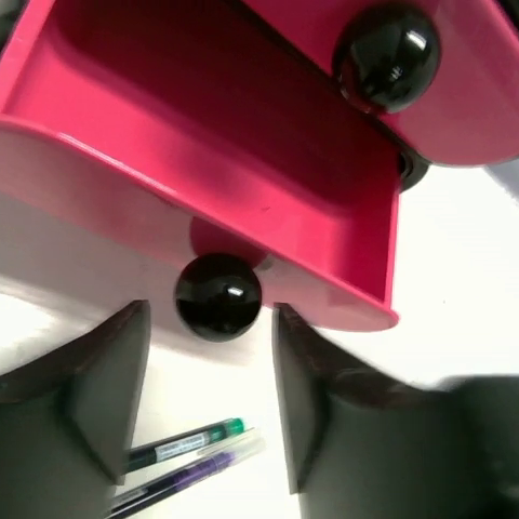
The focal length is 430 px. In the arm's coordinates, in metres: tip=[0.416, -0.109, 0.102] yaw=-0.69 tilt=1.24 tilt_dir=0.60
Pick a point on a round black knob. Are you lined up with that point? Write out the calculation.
Round black knob: pixel (217, 295)
Going straight down, the gripper lands at: (209, 311)
Error right in the image ≈ -0.006 m
Error up in the image ≈ 0.003 m
Image right, in the arm's axes = (cos(yaw), sin(yaw)) = (cos(-0.69), sin(-0.69)) = (0.771, -0.637)
Image up, in the arm's axes = (-sin(yaw), cos(yaw)) = (0.637, 0.771)
Move = error right × image right + error up × image up = -0.006 × (0.771, -0.637) + 0.003 × (0.637, 0.771) = (-0.003, 0.006) m
Goal = tip + move = (0.416, -0.109) + (-0.003, 0.006) = (0.413, -0.103) m
Distance to move = √((-0.003)² + 0.006²) = 0.007 m
Lined up (within 0.02 m)? 0.007 < 0.02, so yes
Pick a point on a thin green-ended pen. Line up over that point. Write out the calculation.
Thin green-ended pen: pixel (189, 441)
Going straight down, the gripper lands at: (209, 311)
Error right in the image ≈ 0.050 m (as if seen from straight overhead; perspective puts the point's pixel left of the landing spot)
Error up in the image ≈ -0.057 m
Image right, in the arm's axes = (cos(yaw), sin(yaw)) = (cos(-0.69), sin(-0.69)) = (0.771, -0.637)
Image up, in the arm's axes = (-sin(yaw), cos(yaw)) = (0.637, 0.771)
Move = error right × image right + error up × image up = 0.050 × (0.771, -0.637) + (-0.057) × (0.637, 0.771) = (0.002, -0.076) m
Goal = tip + move = (0.416, -0.109) + (0.002, -0.076) = (0.418, -0.185) m
Distance to move = √(0.002² + (-0.076)²) = 0.076 m
Lined up before moving (within 0.02 m)? 0.076 ≥ 0.02, so no
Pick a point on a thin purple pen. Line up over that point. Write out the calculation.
Thin purple pen: pixel (172, 484)
Going straight down, the gripper lands at: (209, 311)
Error right in the image ≈ 0.042 m (as if seen from straight overhead; perspective puts the point's pixel left of the landing spot)
Error up in the image ≈ -0.078 m
Image right, in the arm's axes = (cos(yaw), sin(yaw)) = (cos(-0.69), sin(-0.69)) = (0.771, -0.637)
Image up, in the arm's axes = (-sin(yaw), cos(yaw)) = (0.637, 0.771)
Move = error right × image right + error up × image up = 0.042 × (0.771, -0.637) + (-0.078) × (0.637, 0.771) = (-0.017, -0.087) m
Goal = tip + move = (0.416, -0.109) + (-0.017, -0.087) = (0.399, -0.196) m
Distance to move = √((-0.017)² + (-0.087)²) = 0.089 m
Lined up before moving (within 0.02 m)? 0.089 ≥ 0.02, so no
